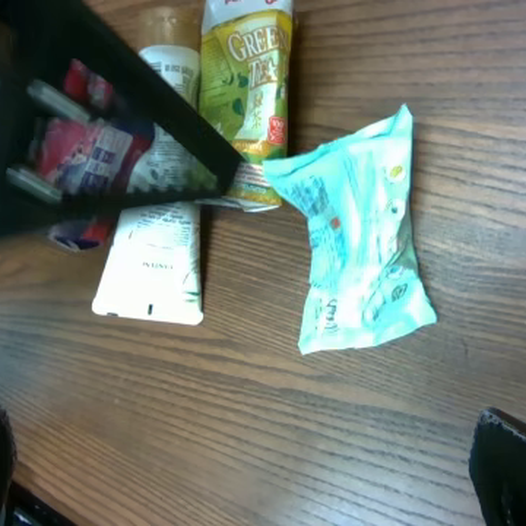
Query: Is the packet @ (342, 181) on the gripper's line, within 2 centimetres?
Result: No
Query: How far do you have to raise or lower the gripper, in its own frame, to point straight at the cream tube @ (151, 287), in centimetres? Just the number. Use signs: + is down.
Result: 8.2
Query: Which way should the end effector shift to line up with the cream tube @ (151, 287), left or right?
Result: left
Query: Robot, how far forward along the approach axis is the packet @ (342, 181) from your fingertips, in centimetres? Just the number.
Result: 17.8
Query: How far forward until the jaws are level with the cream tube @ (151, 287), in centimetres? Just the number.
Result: 22.0
